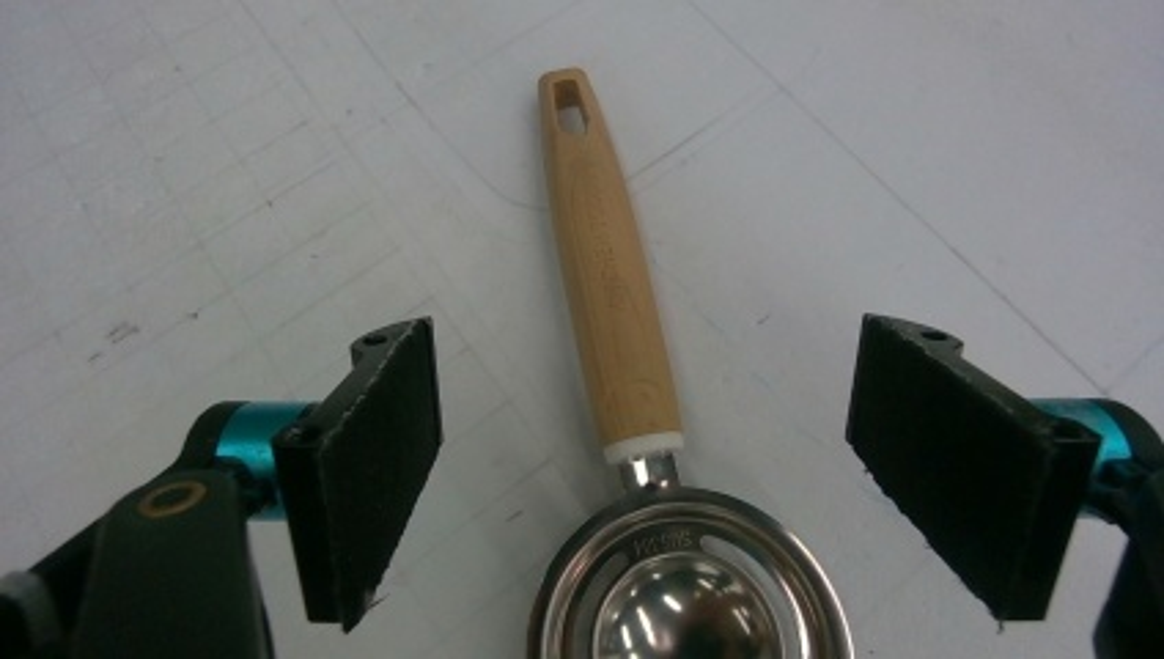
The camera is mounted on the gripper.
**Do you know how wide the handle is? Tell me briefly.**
About 0.023 meters across.

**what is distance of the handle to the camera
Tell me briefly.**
Close to 0.156 meters.

